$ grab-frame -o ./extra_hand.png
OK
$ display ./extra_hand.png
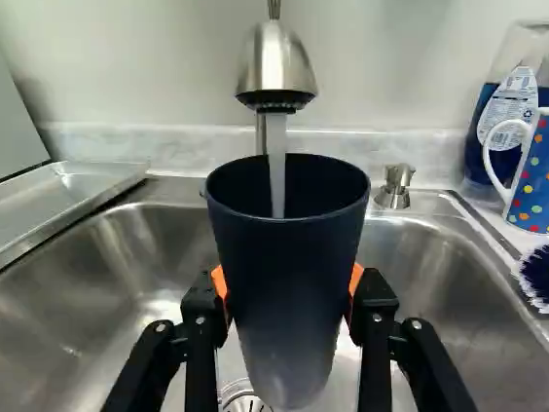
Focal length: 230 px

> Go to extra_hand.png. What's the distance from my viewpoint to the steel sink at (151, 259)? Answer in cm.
It's 41.3 centimetres away.
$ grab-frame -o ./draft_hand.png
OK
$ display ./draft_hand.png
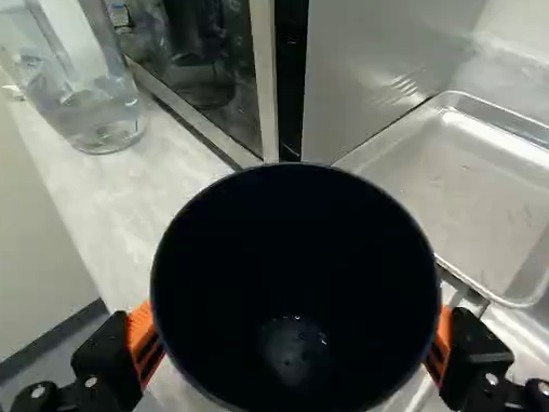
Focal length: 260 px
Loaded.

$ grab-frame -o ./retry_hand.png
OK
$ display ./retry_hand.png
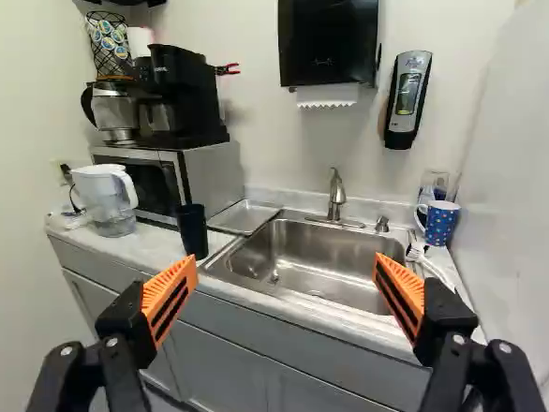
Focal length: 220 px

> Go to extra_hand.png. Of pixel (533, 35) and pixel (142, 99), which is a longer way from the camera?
Pixel (142, 99) sits farther back.
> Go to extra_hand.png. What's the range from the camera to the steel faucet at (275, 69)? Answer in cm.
About 13.2 centimetres.
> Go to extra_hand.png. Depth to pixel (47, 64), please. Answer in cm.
Close to 47.5 centimetres.
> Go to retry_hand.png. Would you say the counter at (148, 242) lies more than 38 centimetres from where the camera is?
Yep.
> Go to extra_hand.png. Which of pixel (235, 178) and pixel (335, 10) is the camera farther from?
Probably pixel (335, 10).
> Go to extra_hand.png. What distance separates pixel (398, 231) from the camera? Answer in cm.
Around 32.2 centimetres.
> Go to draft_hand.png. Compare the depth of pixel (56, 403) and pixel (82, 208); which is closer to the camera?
Looks like pixel (56, 403).
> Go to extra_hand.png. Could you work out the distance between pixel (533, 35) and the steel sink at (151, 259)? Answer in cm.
Approximately 64.7 centimetres.
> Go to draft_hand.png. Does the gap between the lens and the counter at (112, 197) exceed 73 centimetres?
Nope.
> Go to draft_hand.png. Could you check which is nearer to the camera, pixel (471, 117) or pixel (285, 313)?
It looks like pixel (285, 313) is nearer.
